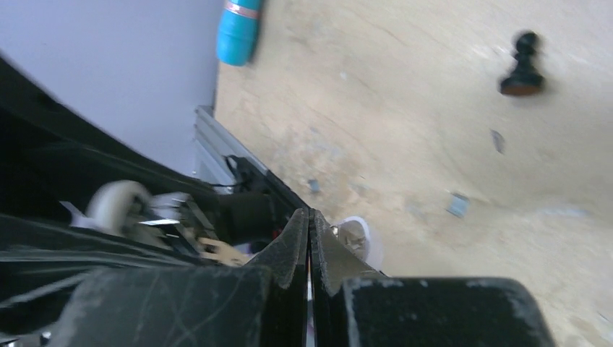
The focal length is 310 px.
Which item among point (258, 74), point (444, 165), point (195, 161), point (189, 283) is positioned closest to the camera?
point (189, 283)

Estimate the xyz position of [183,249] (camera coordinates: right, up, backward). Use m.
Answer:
(-0.052, -0.029, -0.127)

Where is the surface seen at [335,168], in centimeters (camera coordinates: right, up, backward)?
(2.3, 1.0, -30.9)

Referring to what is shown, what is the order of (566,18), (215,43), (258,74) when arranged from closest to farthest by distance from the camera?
(566,18) < (258,74) < (215,43)

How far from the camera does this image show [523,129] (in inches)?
7.07

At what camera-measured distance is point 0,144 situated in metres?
0.116

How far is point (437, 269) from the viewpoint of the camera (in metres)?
0.233

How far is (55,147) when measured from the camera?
11.9cm

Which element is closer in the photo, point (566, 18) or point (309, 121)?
point (566, 18)

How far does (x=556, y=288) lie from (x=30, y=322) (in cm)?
25.5

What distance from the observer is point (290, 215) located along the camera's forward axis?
14.29 inches

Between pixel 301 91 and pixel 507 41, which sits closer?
pixel 507 41

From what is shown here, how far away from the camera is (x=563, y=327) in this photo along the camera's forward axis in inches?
6.84

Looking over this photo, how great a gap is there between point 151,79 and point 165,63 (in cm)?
3.6

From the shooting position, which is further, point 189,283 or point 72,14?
point 72,14

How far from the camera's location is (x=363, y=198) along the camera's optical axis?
284mm

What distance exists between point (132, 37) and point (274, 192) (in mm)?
330

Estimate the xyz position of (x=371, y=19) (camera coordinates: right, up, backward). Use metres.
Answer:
(0.048, 0.130, -0.256)

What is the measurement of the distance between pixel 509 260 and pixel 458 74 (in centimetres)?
12.2

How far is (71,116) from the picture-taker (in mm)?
127

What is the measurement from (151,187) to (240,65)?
30.8cm

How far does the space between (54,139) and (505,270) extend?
9.58 inches

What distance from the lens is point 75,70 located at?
0.446 metres
